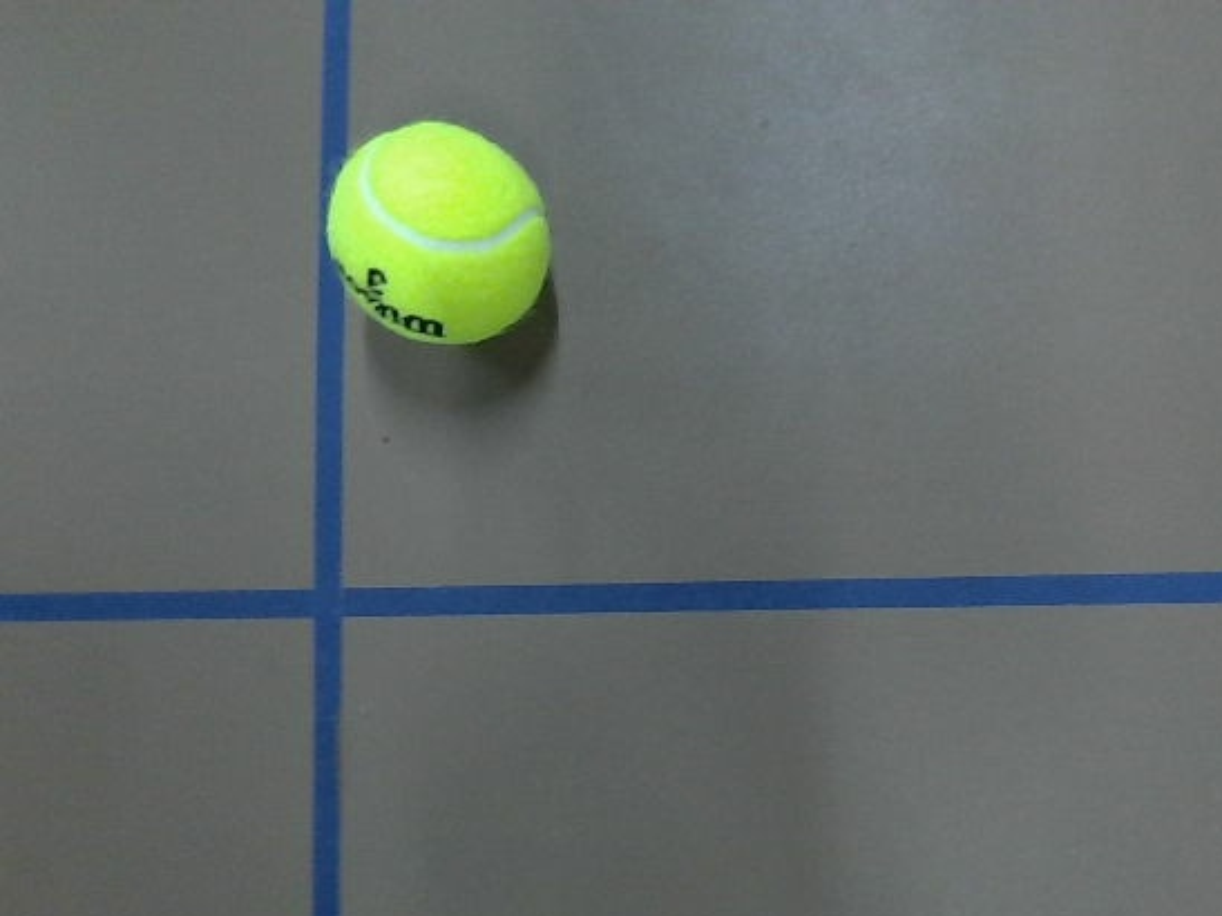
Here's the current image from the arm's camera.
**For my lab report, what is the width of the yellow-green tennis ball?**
6 cm

